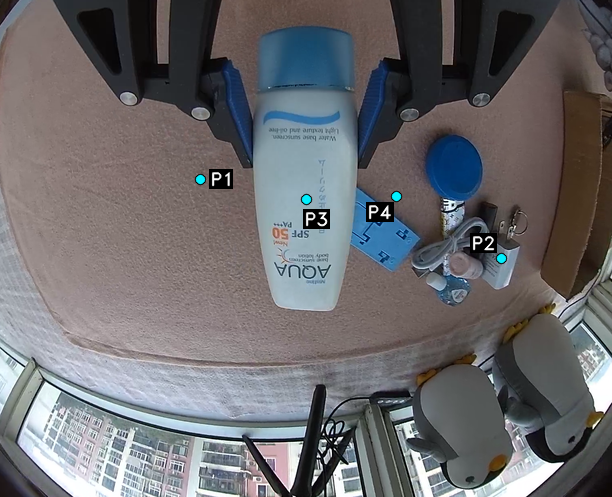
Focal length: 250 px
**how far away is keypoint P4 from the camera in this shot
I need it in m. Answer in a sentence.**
In camera coordinates, keypoint P4 has a depth of 0.178 m.

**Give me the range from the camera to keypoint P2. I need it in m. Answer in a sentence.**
Along the camera's viewing axis, keypoint P2 is 0.180 m out.

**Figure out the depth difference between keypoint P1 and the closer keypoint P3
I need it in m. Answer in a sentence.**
The extra depth of keypoint P1 over keypoint P3 is 0.056 m.

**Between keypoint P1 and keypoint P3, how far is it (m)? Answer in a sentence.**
The Euclidean distance from keypoint P3 to keypoint P1 measures 0.098 m.

